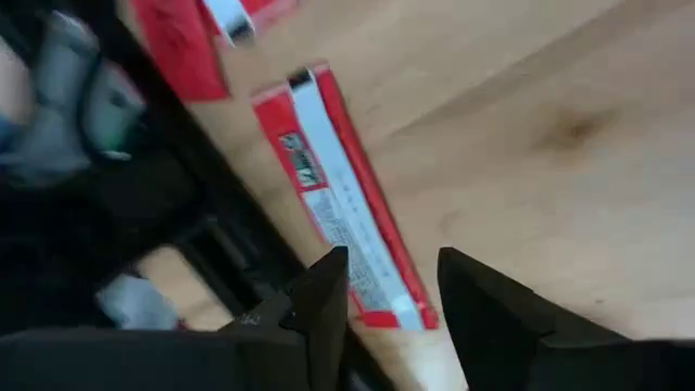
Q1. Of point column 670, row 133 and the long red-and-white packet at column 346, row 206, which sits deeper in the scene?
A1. The long red-and-white packet at column 346, row 206

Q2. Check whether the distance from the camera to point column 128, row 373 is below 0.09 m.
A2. Yes

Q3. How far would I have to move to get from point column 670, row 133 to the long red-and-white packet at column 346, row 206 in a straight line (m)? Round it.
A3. About 0.12 m

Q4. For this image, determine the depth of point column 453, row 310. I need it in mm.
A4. About 87 mm

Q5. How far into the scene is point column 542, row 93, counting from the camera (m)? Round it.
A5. About 0.12 m

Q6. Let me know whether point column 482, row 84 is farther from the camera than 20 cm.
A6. No

